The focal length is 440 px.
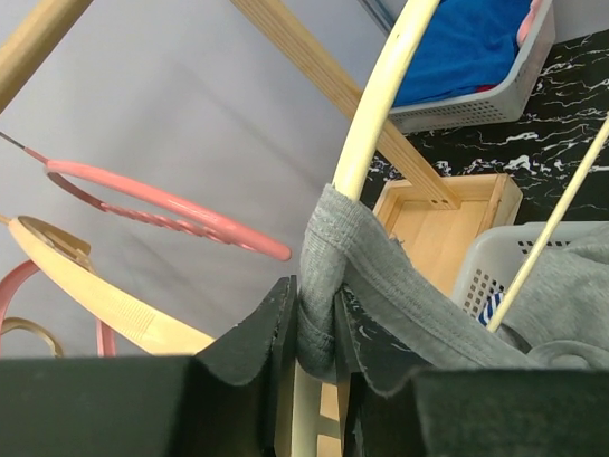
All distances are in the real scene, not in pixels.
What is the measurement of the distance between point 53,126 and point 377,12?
2.203 feet

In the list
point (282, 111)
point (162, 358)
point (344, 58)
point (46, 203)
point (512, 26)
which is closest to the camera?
point (162, 358)

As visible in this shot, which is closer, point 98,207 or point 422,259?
point 98,207

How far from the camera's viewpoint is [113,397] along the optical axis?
1.29 inches

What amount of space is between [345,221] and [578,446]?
9.9 centimetres

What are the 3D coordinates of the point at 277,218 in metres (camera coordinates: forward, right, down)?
(0.826, -0.050, -0.019)

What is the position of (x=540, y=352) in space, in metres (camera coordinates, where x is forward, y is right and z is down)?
(0.291, 0.163, 0.086)

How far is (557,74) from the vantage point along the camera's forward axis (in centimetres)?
69.9

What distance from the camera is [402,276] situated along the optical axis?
14.1 centimetres

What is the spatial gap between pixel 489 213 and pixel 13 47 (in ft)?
1.811

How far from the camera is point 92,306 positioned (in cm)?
26.6

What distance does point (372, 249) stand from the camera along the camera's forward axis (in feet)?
0.437

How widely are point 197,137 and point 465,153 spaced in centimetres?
46.1

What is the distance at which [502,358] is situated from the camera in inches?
6.43

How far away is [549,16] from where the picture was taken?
68.7 cm

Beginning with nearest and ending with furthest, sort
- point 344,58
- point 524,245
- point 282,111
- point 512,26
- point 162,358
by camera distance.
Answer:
point 162,358 < point 524,245 < point 512,26 < point 282,111 < point 344,58

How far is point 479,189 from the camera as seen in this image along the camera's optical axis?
637 millimetres

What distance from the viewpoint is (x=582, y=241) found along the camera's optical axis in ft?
1.053

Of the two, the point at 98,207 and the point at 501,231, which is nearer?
the point at 501,231

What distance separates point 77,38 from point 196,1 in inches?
7.77

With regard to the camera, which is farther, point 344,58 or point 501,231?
point 344,58

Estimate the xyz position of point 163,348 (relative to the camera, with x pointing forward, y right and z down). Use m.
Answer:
(0.256, -0.082, 0.070)

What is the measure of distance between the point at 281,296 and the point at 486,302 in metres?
0.443
